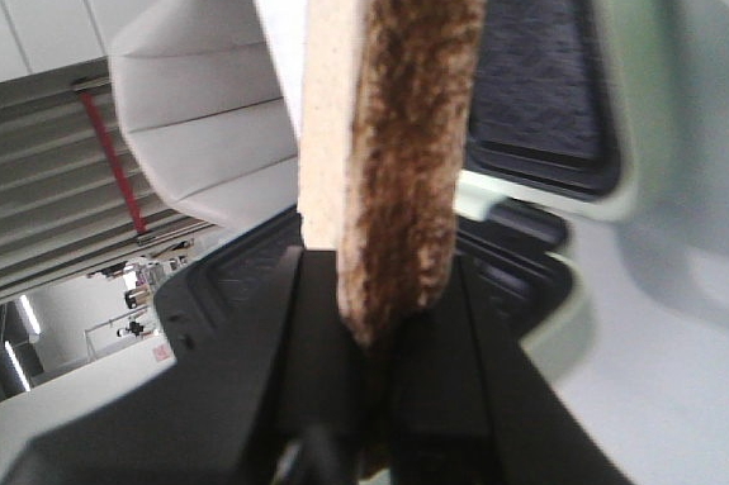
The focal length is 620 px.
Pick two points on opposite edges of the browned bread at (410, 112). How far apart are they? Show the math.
Real size ≈ 1.6 cm
Edge pixels: (354, 106), (466, 119)
Size in the image = √((466 − 354)² + (119 − 106)²) = 113 px
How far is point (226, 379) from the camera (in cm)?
7.5
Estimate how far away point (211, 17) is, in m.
1.068
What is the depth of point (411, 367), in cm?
8.3
